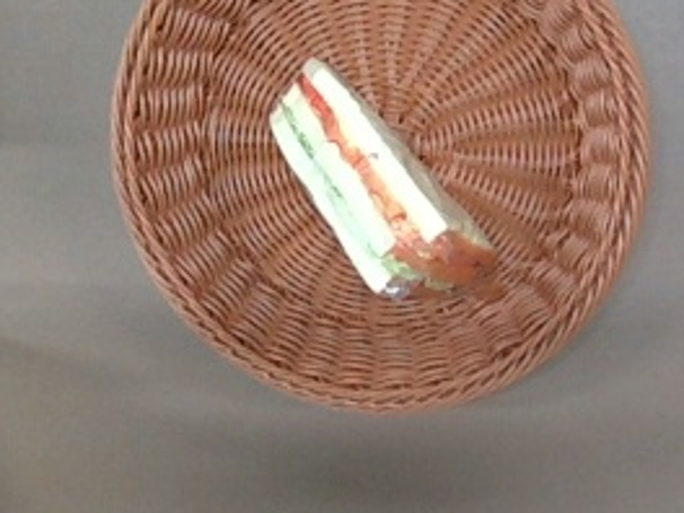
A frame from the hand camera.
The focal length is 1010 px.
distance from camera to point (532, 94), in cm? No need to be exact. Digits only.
58

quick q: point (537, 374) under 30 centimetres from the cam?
No.

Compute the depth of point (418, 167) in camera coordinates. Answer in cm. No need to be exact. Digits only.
54

